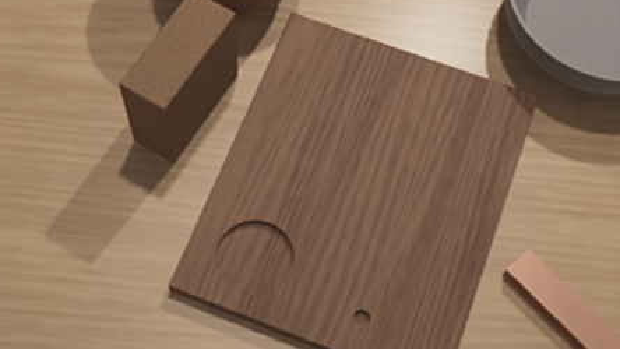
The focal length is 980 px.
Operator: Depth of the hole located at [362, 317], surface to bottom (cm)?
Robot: 0.4
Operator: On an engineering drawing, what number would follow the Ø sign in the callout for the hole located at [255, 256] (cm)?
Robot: 4.7
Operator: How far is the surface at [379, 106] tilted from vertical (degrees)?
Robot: 90
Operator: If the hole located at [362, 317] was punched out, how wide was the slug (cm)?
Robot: 0.9
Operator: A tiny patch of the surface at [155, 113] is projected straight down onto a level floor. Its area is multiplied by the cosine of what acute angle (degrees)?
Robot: 89
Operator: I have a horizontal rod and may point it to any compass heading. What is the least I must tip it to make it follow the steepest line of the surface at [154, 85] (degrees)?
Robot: 0
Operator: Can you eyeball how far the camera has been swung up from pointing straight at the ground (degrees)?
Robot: 23
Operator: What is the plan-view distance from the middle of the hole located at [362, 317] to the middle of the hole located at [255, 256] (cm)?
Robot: 7.2
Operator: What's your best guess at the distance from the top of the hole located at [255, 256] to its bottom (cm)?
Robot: 0.4
